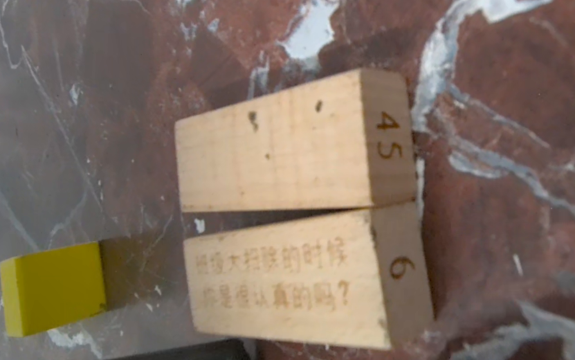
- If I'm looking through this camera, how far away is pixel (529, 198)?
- 76 mm from the camera.
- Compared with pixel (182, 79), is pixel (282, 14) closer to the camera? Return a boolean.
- true
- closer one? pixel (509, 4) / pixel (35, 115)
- Pixel (509, 4) is closer.
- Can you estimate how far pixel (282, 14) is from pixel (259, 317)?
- Straight line: 72 mm.
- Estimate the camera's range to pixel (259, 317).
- The camera is 120 mm from pixel (259, 317).
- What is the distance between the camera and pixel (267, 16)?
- Looks like 134 mm.
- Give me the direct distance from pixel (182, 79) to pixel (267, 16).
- Roughly 51 mm in a straight line.
